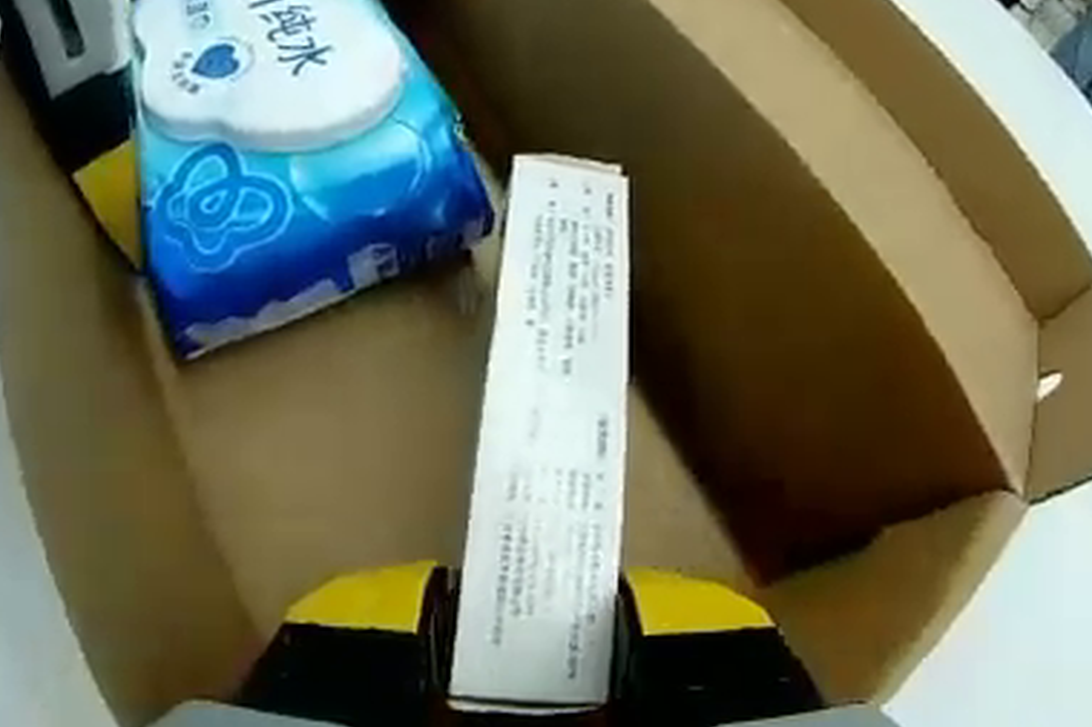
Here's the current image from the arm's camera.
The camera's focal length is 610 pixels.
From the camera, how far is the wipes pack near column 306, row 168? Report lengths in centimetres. 14.4 cm.
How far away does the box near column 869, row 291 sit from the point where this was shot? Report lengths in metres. 0.112 m.
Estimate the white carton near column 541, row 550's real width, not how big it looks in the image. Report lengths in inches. 1.1 in.
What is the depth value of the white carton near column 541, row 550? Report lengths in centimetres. 10.0 cm.
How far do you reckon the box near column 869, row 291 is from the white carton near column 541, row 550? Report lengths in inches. 3.4 in.
